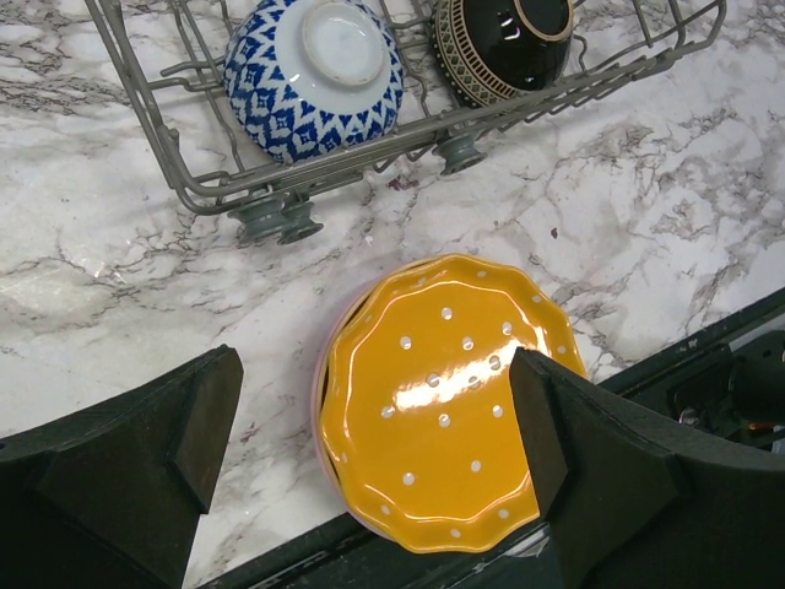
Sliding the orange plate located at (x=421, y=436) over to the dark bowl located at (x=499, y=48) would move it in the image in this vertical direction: up.
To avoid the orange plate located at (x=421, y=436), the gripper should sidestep left.
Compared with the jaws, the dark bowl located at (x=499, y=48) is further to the right in the image.
